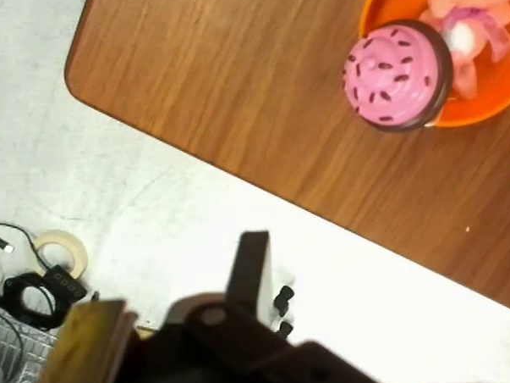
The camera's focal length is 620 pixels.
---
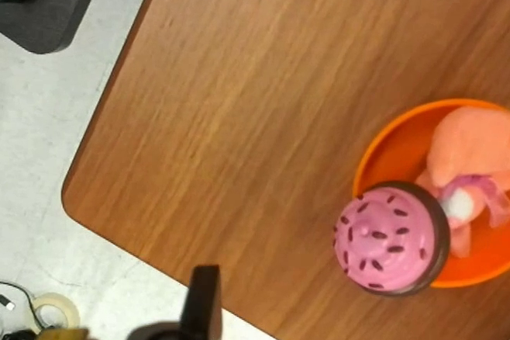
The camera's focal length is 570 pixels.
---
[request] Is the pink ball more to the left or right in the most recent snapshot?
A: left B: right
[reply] B
